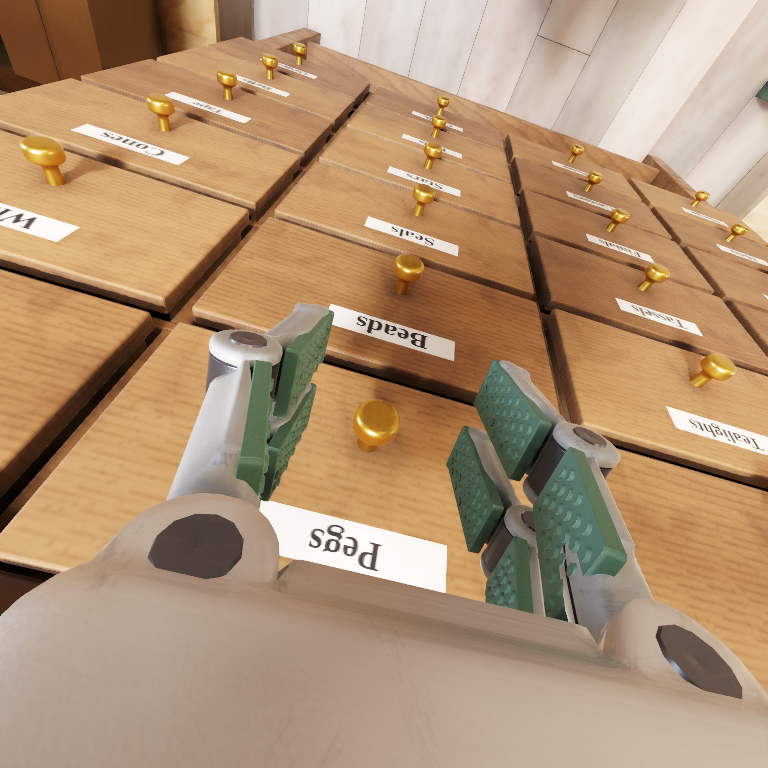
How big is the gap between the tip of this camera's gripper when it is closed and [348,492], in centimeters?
6.0

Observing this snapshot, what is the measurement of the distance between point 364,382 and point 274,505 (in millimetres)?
85

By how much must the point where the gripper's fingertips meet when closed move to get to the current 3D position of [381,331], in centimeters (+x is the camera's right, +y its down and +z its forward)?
(-0.6, -4.6, 11.5)

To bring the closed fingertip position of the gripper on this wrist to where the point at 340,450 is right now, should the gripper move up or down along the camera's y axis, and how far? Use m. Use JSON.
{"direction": "down", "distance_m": 0.023}

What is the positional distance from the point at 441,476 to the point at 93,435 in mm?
159

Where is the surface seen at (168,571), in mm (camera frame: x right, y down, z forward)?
(-19, 17, 33)

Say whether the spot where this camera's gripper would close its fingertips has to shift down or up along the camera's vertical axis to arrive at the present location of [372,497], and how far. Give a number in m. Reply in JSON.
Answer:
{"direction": "down", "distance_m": 0.043}

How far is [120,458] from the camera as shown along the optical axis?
15.3cm

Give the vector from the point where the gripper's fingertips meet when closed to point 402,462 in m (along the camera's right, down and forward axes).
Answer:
(0.006, 0.030, 0.057)

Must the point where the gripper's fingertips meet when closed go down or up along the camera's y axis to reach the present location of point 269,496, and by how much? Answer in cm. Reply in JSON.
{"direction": "down", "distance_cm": 2.3}

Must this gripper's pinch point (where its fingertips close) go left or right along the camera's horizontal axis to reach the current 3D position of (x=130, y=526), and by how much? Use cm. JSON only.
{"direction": "left", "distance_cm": 2.9}

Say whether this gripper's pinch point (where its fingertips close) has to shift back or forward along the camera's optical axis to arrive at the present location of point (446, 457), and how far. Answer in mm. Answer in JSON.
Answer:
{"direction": "forward", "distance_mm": 65}

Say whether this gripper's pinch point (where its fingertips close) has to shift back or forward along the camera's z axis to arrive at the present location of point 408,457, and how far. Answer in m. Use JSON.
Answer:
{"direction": "forward", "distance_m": 0.059}

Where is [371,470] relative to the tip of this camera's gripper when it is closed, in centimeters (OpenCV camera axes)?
(-1.0, 3.2, 5.0)

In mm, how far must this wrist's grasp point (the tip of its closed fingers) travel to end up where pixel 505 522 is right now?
49

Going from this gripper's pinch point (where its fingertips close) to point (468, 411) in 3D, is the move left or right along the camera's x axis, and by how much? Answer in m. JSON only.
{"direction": "right", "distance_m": 0.047}

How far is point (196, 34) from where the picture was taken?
0.768m

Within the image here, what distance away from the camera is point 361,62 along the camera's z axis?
2.897 feet

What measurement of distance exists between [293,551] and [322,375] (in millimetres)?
95

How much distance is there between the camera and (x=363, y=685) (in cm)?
2.8
